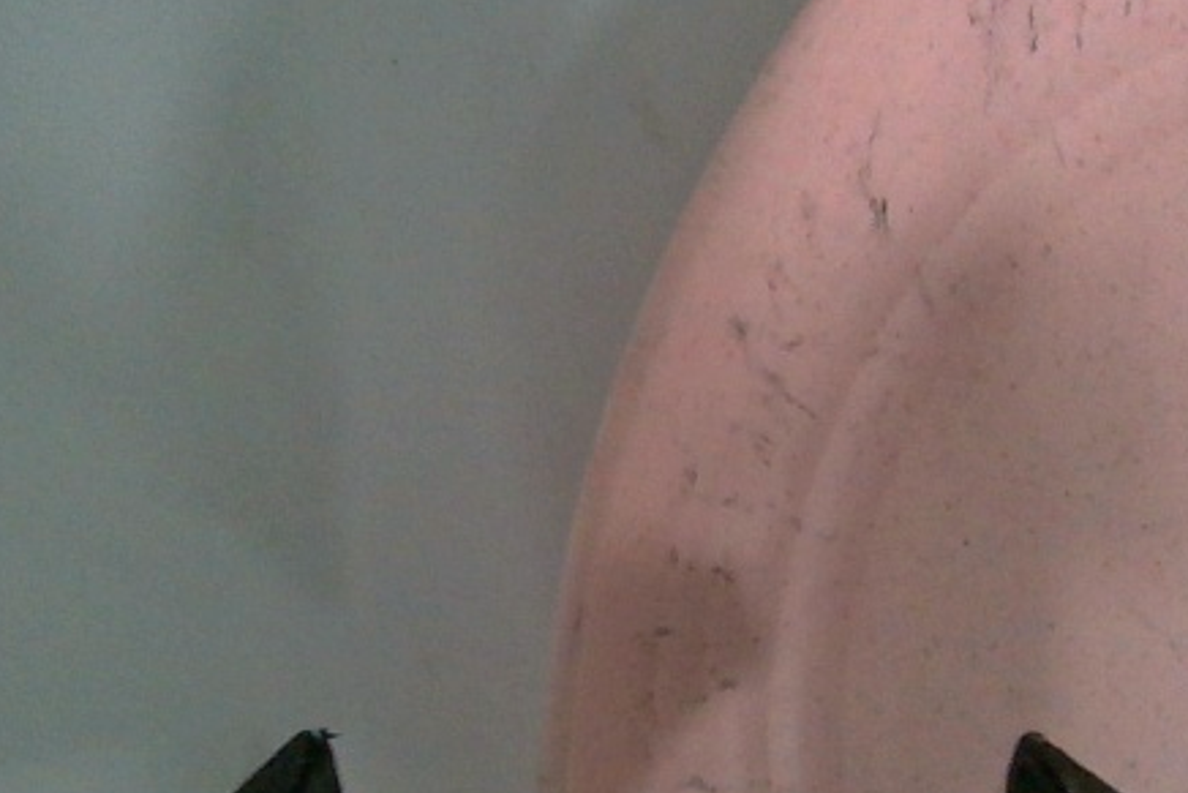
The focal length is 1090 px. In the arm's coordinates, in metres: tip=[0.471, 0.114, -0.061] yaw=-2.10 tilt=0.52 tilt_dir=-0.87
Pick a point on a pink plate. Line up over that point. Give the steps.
Pink plate: at (1014, 426)
Where the gripper would land: (618, 718)
Offset right in the picture ≈ 0.043 m
Offset up in the picture ≈ 0.032 m
Picture right, in the arm's axes = (cos(yaw), sin(yaw)) = (cos(-2.10), sin(-2.10)) = (-0.505, -0.863)
Picture up, in the arm's axes = (-sin(yaw), cos(yaw)) = (0.863, -0.505)
Move = offset right × picture right + offset up × picture up = 0.043 × (-0.505, -0.863) + 0.032 × (0.863, -0.505) = (0.006, -0.053) m
Goal = tip + move = (0.471, 0.114) + (0.006, -0.053) = (0.477, 0.061) m
Distance to move = √(0.006² + (-0.053)²) = 0.053 m
Lined up before moving (within 0.02 m)? 0.053 ≥ 0.02, so no
